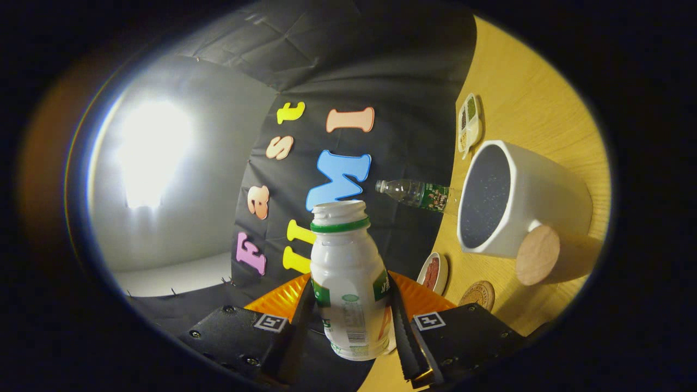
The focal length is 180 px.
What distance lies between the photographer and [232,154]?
1.11m

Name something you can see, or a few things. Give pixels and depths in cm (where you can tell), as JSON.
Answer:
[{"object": "divided tray", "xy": [469, 122], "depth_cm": 33.6}, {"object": "round wooden handle", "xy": [538, 256]}, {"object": "green neck ring", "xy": [340, 227]}, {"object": "round brown coaster", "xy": [478, 294], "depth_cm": 15.4}, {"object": "clear bottle", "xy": [422, 194]}, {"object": "tilted yellow wooden table", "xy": [533, 92]}]

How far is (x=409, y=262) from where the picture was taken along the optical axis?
71.0cm

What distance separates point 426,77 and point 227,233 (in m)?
1.90

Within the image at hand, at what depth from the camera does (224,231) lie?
1257mm

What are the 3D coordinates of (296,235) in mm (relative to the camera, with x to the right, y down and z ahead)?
(-312, 206, 935)

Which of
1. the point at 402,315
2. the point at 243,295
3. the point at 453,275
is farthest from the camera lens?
the point at 243,295

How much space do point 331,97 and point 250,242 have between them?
1.20m

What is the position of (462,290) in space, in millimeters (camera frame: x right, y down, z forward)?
(174, 160, 211)

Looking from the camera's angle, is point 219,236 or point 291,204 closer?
point 291,204

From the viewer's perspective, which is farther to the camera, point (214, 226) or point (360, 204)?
point (214, 226)

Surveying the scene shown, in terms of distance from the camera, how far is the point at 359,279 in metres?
0.10

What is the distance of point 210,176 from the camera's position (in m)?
1.04

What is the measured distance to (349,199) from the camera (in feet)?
2.77

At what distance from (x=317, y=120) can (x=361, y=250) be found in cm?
105.6

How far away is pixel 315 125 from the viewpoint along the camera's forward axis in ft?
3.11

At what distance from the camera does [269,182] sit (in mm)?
1048

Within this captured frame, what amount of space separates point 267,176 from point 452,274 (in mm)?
1141
